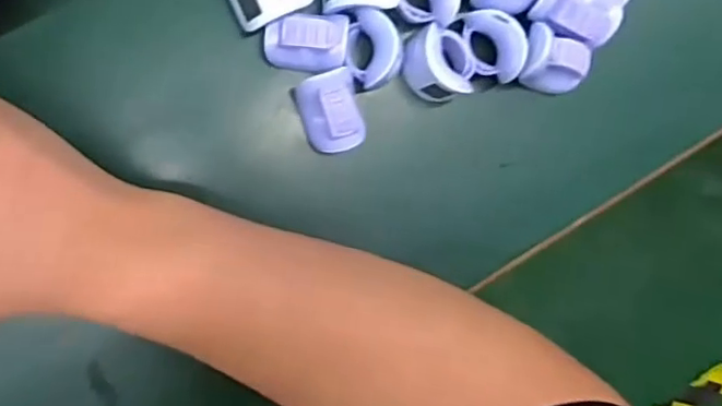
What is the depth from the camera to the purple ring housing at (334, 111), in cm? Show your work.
Opposite edges: (318, 74), (343, 153)
True size parallel to the image plane ≈ 4.2 cm
Size in the image = √((343 - 318)² + (153 - 74)²) = 83 px
Focal length ≈ 650 px
Depth = focal length · true size / size in the image = 650 · 4.2 / 83 = 32.9 cm
